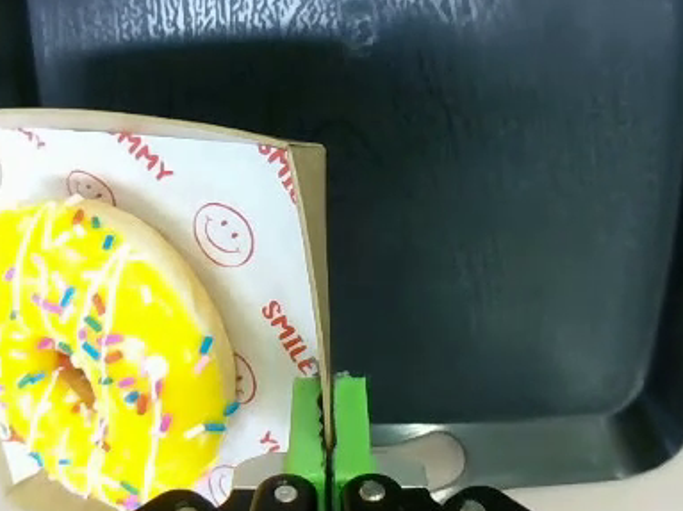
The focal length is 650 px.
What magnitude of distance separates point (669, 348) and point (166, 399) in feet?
0.692

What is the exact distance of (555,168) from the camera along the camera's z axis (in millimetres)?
229

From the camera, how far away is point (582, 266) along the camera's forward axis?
9.67 inches

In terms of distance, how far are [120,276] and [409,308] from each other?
0.455ft

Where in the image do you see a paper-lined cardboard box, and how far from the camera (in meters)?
(280,210), 0.142 meters

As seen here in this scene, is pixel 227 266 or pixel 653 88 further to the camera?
pixel 653 88

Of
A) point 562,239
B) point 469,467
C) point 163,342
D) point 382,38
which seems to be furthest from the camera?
point 469,467

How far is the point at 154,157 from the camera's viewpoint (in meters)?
0.143

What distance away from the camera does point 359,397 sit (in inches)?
5.09

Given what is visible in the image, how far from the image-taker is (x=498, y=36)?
8.28 inches

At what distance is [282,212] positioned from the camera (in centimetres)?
14.2

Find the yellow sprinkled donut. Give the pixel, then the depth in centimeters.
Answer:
(93, 344), 14.7 centimeters

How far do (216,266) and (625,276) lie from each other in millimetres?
175

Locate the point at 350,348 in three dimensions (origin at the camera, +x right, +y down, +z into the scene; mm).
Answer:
(4, 38, 266)

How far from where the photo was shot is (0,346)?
15.8 cm

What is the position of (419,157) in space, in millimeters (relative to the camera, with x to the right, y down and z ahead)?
(28, -35, 230)

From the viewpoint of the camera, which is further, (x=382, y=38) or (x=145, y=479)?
(x=382, y=38)

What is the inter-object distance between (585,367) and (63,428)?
21.0 cm

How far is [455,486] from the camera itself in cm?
26.7
